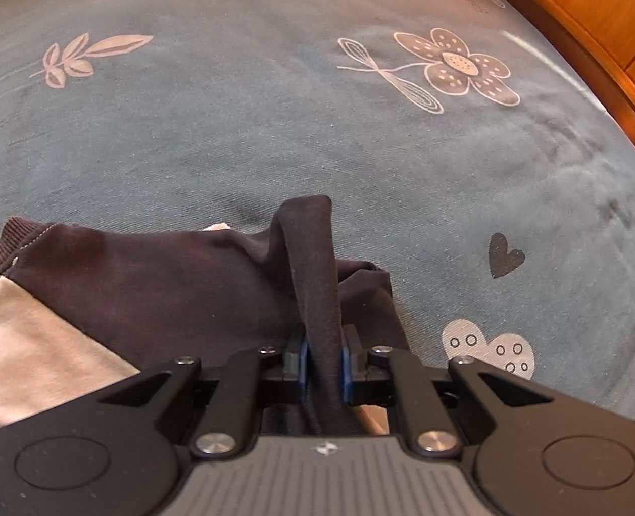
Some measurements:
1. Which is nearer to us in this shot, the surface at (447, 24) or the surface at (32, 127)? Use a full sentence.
Out of the surface at (447, 24) and the surface at (32, 127), closest to the camera is the surface at (32, 127).
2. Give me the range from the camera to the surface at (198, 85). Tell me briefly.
The depth of the surface at (198, 85) is 276mm.
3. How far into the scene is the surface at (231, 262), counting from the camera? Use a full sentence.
In this image, the depth of the surface at (231, 262) is roughly 178mm.
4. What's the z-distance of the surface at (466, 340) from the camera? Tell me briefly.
The camera is separated from the surface at (466, 340) by 237mm.
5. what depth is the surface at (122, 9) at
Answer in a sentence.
The distance between the camera and the surface at (122, 9) comes out to 301mm.
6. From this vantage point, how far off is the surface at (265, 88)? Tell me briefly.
The camera is separated from the surface at (265, 88) by 289mm.
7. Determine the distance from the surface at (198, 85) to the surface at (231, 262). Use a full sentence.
The distance from the surface at (198, 85) to the surface at (231, 262) is 183mm.
